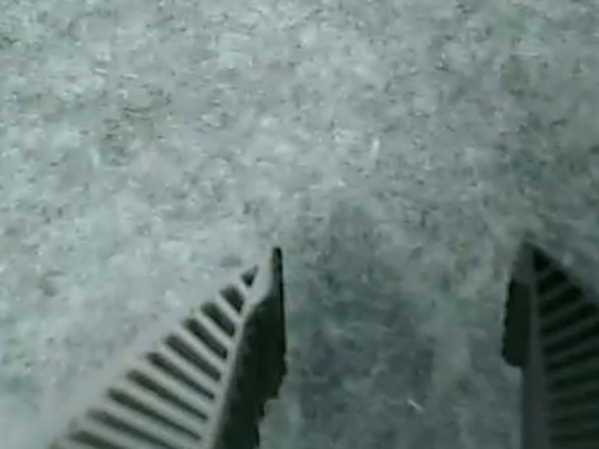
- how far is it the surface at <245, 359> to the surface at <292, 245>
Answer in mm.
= 53
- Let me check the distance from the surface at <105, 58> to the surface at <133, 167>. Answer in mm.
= 24
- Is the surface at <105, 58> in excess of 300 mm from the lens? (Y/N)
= N
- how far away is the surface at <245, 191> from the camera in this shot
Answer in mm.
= 162
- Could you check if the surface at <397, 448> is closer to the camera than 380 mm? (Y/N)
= Y
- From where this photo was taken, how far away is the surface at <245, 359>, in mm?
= 109
